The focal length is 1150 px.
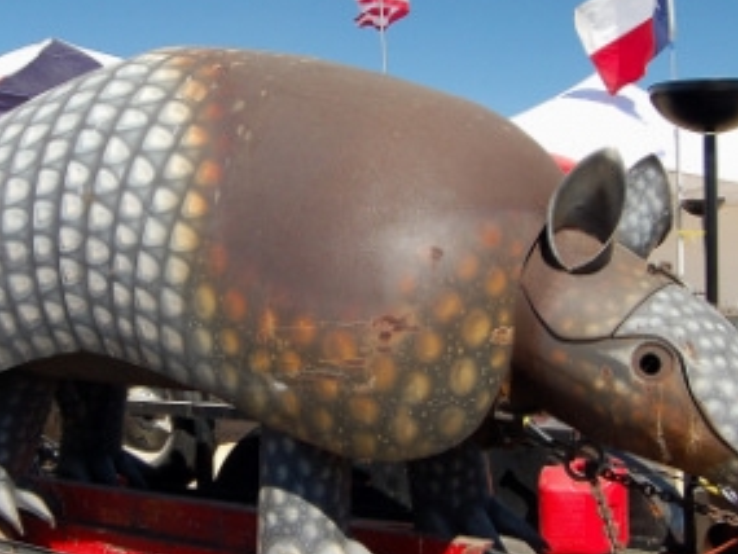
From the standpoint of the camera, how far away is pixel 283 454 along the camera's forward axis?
2.85m

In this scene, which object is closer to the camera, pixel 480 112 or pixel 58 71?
pixel 480 112

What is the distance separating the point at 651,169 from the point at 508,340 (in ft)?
2.60

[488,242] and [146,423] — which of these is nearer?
[488,242]

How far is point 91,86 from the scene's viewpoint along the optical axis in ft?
9.95

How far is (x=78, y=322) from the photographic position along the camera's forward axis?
2.88 m

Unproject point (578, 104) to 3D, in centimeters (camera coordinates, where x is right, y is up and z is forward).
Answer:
(240, 198, 1325)

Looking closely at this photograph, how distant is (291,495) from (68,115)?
115 centimetres

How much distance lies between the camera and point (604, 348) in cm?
277

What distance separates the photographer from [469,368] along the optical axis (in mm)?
2647

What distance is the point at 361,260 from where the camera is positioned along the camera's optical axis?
2.55 m

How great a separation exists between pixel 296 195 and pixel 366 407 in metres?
0.51

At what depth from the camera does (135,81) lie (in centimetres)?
296

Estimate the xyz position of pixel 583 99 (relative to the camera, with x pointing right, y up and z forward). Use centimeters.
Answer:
(248, 206, 1336)

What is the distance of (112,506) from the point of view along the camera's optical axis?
11.7 ft

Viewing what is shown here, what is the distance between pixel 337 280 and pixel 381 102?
0.51m

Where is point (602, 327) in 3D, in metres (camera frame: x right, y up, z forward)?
(0.55, -0.12, 2.76)

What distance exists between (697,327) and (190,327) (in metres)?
1.20

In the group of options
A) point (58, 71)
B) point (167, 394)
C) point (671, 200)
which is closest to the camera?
point (671, 200)

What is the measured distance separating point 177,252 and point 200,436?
89.5 inches

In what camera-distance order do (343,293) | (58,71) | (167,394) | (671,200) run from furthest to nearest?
1. (58,71)
2. (167,394)
3. (671,200)
4. (343,293)

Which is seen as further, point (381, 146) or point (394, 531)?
point (394, 531)

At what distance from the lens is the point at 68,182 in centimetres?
285
